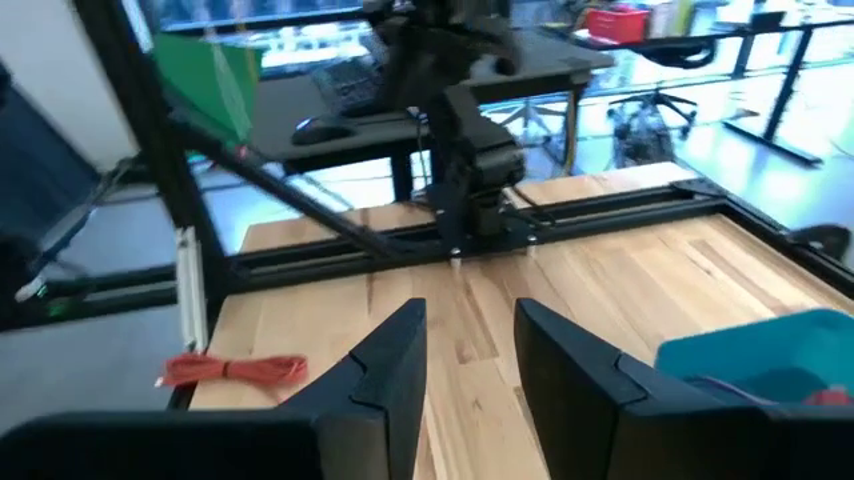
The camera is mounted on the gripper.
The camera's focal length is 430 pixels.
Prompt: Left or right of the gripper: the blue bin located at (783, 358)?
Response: Right.

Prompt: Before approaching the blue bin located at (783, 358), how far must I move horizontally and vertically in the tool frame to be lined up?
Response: Right: 31.2 cm, down: 18.5 cm.

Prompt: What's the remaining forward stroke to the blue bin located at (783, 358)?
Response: 23.9 cm.

